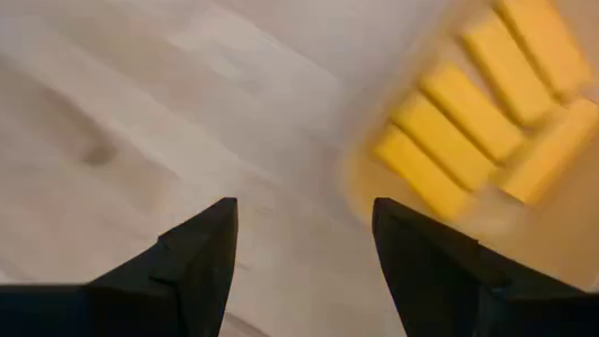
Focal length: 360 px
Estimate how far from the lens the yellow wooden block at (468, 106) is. About 9.7 in
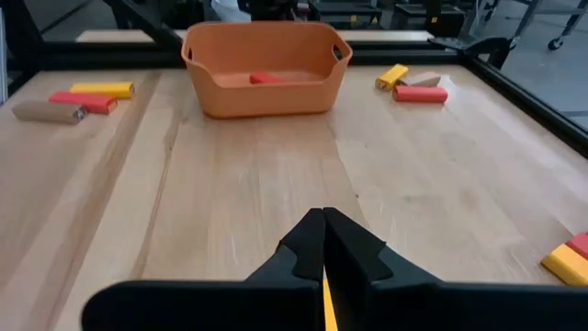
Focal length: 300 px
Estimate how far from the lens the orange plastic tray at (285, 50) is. About 17.7 in
